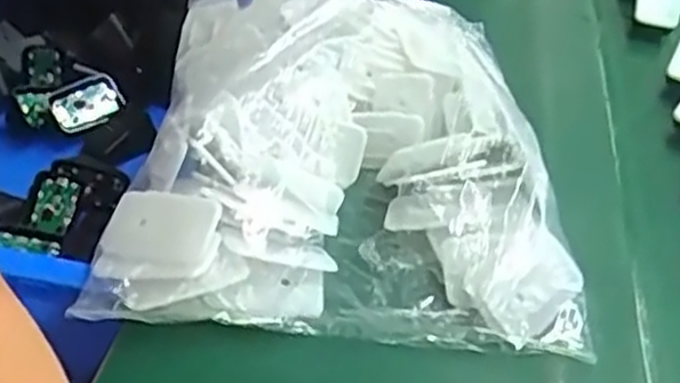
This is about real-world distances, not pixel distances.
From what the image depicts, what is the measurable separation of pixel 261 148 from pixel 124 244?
0.335ft

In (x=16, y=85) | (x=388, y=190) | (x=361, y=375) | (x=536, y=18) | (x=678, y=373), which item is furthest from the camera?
(x=536, y=18)

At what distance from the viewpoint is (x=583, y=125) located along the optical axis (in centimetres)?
100.2

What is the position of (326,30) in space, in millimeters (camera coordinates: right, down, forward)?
(-10, -111, 559)

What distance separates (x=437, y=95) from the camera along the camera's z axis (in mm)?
571

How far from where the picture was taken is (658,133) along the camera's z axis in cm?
64.6

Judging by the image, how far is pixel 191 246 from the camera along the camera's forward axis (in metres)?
0.455

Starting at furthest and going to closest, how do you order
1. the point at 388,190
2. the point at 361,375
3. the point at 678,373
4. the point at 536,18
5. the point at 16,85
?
the point at 536,18
the point at 16,85
the point at 388,190
the point at 678,373
the point at 361,375

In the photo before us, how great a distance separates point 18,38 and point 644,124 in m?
0.597

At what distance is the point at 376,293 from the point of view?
1.623 feet

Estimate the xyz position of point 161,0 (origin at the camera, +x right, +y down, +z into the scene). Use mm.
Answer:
(-184, -197, 832)

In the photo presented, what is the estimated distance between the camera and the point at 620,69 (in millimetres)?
791

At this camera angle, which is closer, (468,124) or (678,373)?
(678,373)

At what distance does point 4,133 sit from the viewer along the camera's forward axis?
2.430 feet

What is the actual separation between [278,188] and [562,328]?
0.611 feet

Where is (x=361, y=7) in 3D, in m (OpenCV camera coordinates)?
(0.016, -0.137, 0.604)

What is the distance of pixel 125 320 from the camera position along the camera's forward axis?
43.7 cm

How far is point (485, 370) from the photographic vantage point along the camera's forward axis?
17.88 inches

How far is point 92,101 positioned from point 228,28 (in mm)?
215

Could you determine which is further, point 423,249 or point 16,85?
point 16,85

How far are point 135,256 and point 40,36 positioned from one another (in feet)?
1.413

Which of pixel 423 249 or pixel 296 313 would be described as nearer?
pixel 296 313

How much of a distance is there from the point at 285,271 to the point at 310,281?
0.017 meters
